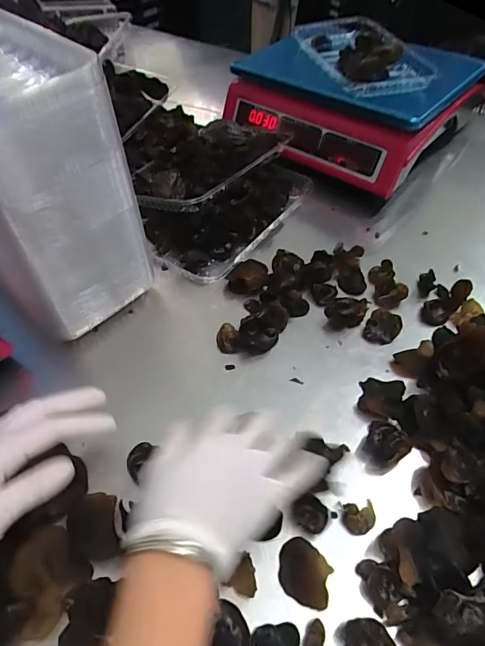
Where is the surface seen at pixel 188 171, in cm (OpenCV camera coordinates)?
(-6.3, -17.6, 49.8)

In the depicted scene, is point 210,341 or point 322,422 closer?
point 322,422

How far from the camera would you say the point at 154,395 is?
16.49 inches

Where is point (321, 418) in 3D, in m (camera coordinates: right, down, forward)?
(0.072, 0.087, 0.389)

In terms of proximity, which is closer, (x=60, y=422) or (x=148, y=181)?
(x=60, y=422)

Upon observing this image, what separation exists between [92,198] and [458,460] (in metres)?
0.365

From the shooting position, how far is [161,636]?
21.8cm

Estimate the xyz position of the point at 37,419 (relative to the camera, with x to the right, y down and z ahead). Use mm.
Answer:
(-142, 67, 297)

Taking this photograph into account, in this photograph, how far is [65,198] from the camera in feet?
1.107

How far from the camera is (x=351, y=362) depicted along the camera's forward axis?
43.2cm

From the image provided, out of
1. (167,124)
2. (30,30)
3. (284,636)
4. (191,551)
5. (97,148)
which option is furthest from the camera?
(167,124)

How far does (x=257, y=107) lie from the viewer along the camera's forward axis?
0.628 m

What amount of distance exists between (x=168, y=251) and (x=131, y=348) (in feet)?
0.455

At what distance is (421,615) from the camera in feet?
0.924

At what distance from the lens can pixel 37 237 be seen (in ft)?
1.140

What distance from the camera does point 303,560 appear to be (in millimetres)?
309

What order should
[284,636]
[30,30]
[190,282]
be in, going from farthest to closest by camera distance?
[190,282]
[30,30]
[284,636]

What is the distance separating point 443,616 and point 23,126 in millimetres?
427

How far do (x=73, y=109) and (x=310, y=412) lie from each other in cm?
31.0

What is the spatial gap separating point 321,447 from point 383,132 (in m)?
0.408

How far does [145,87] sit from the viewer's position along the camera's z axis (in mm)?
670

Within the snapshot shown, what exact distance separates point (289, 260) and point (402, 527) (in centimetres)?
30.1

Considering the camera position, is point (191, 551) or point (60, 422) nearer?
point (191, 551)
